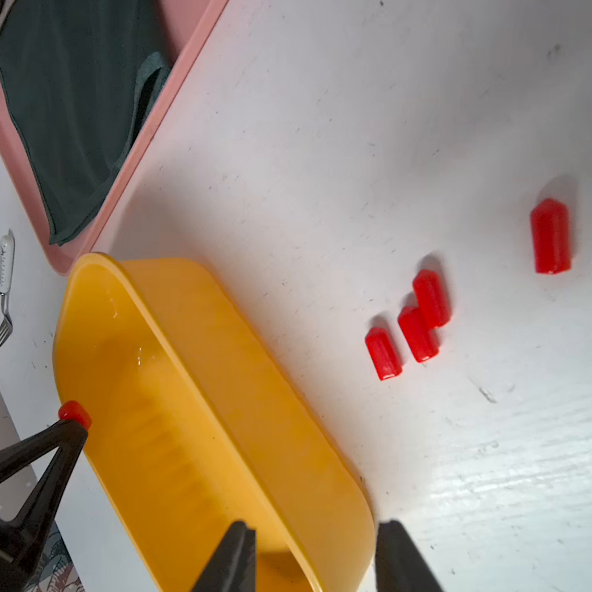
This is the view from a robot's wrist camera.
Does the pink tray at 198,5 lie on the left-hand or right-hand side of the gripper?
left
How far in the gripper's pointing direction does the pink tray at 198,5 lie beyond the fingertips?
approximately 0.198m
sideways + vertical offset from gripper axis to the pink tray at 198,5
0.061m to the left, then 0.135m up
